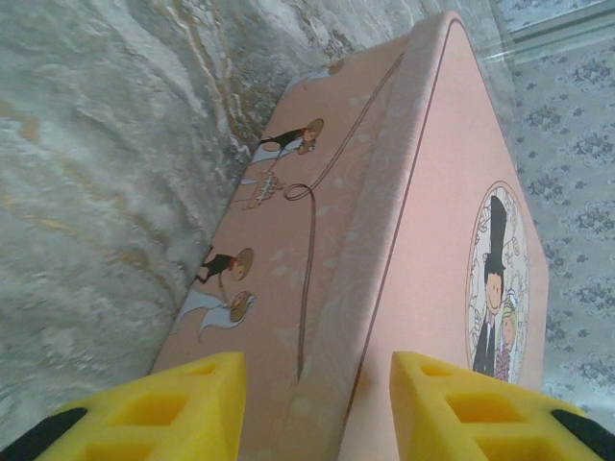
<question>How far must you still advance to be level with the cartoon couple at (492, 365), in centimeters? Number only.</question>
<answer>6.3</answer>
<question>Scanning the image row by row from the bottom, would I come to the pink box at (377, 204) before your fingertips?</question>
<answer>no</answer>
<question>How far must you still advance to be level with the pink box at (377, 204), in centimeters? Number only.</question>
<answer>3.5</answer>
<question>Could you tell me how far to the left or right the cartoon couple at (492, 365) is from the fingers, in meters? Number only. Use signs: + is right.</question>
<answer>0.082</answer>
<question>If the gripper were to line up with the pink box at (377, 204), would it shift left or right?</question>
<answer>right</answer>
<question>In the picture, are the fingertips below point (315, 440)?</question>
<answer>no</answer>
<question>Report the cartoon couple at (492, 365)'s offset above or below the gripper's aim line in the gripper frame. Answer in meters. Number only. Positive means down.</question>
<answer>0.060</answer>
